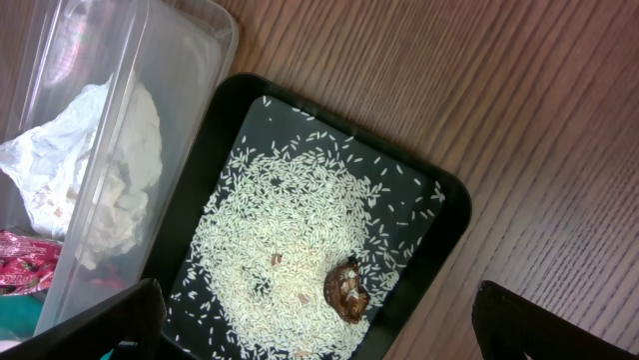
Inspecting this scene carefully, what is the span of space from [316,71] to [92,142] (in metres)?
0.210

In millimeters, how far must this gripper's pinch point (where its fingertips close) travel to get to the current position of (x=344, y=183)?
160

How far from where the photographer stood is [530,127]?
0.218 meters

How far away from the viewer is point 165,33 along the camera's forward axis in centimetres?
26.1

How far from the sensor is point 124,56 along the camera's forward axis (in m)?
0.270

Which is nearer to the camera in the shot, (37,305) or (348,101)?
(348,101)

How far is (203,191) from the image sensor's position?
0.899ft

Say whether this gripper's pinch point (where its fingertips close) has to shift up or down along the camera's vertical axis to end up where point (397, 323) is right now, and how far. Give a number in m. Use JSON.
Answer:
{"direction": "down", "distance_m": 0.072}

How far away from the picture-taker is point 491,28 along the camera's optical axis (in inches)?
8.50

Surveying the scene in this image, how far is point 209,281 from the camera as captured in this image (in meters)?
0.288

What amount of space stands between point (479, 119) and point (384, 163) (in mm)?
71

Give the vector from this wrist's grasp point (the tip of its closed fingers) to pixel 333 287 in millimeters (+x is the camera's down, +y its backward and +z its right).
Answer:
(49, -156, 14)

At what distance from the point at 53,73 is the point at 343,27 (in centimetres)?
27.2

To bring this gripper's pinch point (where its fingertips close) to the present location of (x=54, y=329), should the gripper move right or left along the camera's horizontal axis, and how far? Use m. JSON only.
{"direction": "left", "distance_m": 0.052}

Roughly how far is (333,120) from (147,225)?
0.179 m

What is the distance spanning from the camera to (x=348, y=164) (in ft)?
0.814

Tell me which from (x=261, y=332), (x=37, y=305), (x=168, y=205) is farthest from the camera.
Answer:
(x=37, y=305)

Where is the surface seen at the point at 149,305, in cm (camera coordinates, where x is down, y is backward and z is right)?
(3.5, -8.8, -4.6)

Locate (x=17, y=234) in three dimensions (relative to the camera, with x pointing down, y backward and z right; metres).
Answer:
(0.052, -0.300, -0.280)

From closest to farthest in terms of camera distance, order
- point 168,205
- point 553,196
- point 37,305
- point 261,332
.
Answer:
point 553,196 → point 168,205 → point 261,332 → point 37,305

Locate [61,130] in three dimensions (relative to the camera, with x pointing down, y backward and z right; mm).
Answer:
(-44, -295, -234)

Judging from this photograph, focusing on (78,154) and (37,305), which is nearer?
(78,154)

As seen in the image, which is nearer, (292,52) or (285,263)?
(292,52)

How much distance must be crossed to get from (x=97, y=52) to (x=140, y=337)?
294 millimetres

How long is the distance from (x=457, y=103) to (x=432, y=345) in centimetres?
18.4

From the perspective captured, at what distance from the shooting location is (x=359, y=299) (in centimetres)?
24.6

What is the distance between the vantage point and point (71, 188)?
0.283 m
